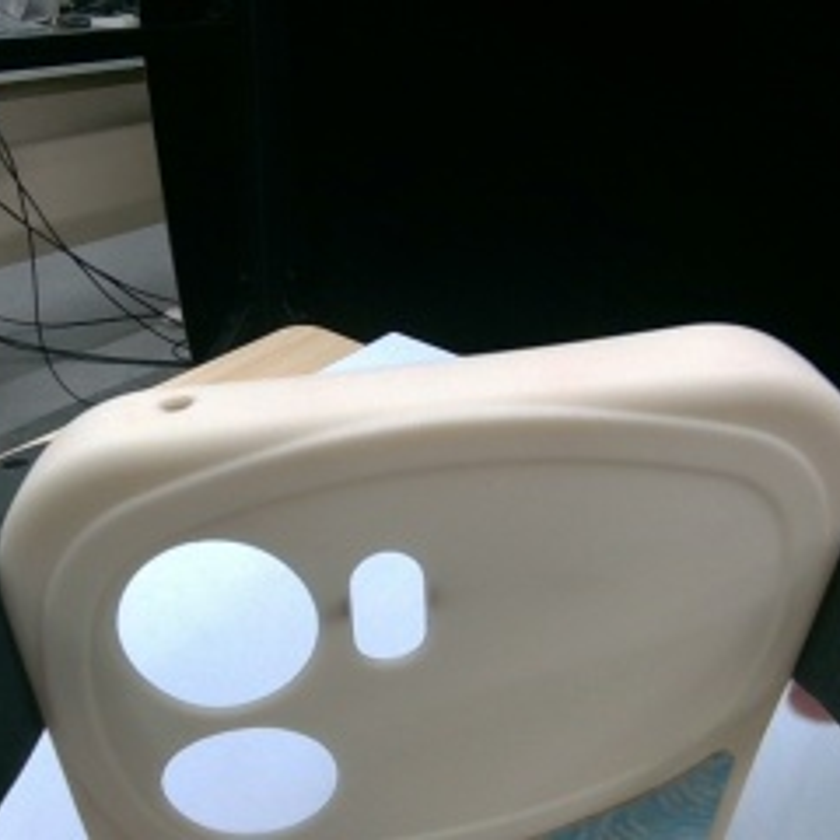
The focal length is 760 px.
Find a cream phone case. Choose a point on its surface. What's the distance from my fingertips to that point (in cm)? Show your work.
Where the fingertips would meet: at (423, 471), depth ≈ 11.4 cm
Cream phone case: at (470, 603), depth ≈ 7.6 cm
Ahead = object depth − fingertip depth = 7.6 − 11.4 = -3.8 cm
Right of the fingertips ≈ 0.2 cm
Down from the fingertips ≈ 1.1 cm
Distance = √(ahead² + right² + down²) = √((-3.8)² + 0.2² + 1.1²) = 4.0 cm
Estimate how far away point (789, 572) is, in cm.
7.9
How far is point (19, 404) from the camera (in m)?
1.73
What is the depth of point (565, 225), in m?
1.03
